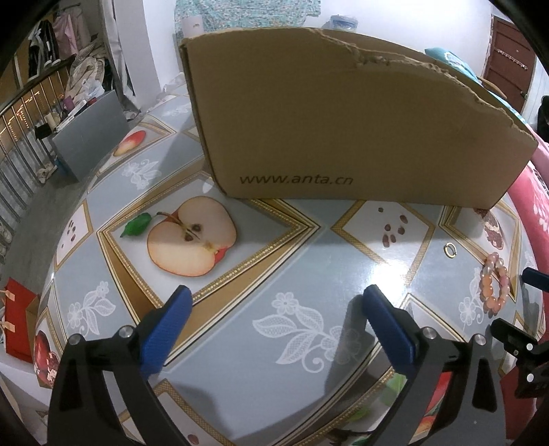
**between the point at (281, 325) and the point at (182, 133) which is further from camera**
the point at (182, 133)

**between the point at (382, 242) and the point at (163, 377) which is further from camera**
the point at (382, 242)

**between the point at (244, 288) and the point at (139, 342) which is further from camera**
the point at (244, 288)

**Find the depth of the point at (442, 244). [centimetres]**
12.7 cm

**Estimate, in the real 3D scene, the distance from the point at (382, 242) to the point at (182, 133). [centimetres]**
23.7 cm

